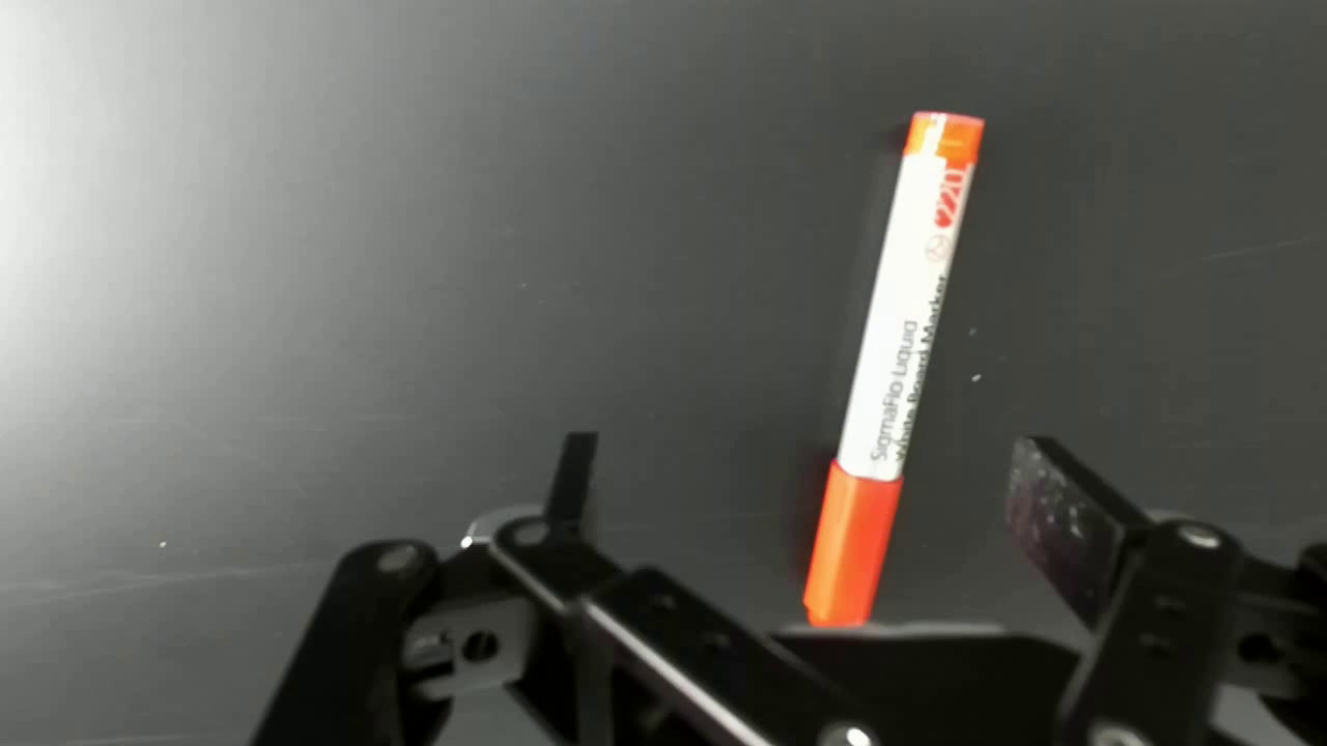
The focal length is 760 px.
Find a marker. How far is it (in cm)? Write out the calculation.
Location: (864, 485)
Endpoints: (857, 362), (923, 378)
Span in the image = √((923 - 857)² + (378 - 362)²) = 68 px
Physical span ≈ 1.7 cm
Distance from the camera = focal length · physical span / span in the image = 760 · 1.7 / 68 = 19.0 cm
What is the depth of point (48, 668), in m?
0.242
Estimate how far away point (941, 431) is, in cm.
21.5
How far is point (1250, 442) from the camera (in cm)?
21.5
